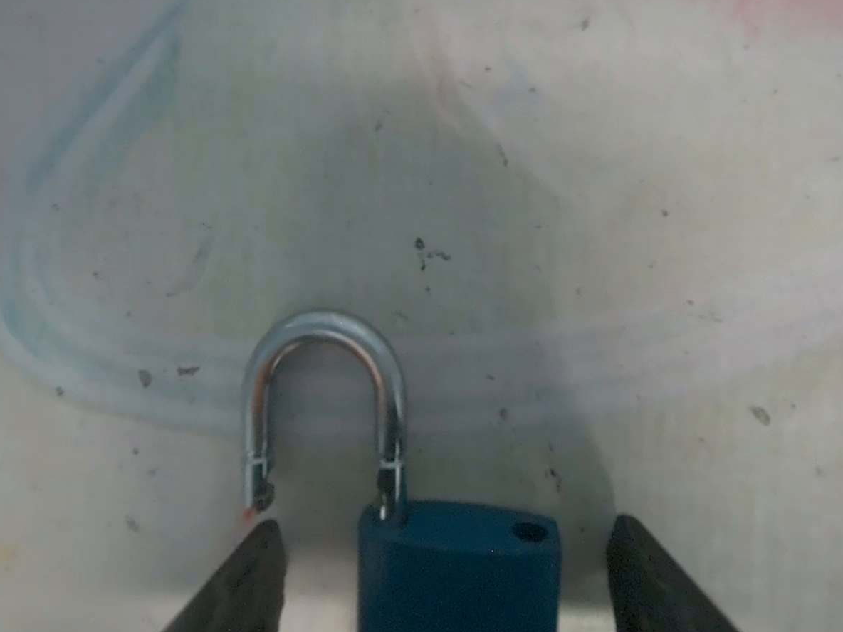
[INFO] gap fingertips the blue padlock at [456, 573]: 0.9 centimetres
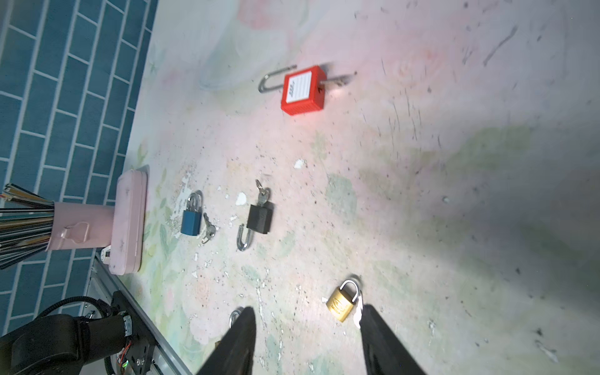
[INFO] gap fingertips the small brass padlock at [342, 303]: 10.7 centimetres
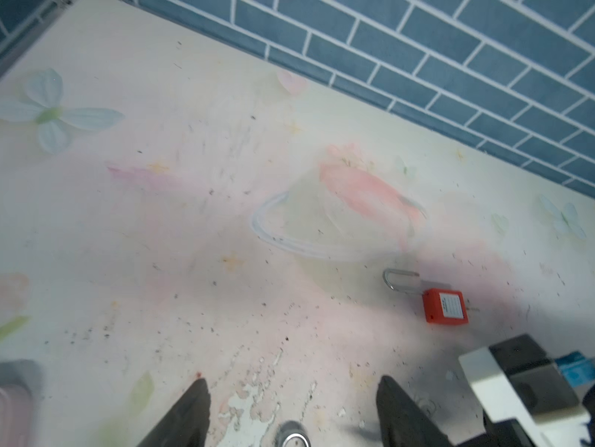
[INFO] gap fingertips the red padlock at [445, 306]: 29.1 centimetres
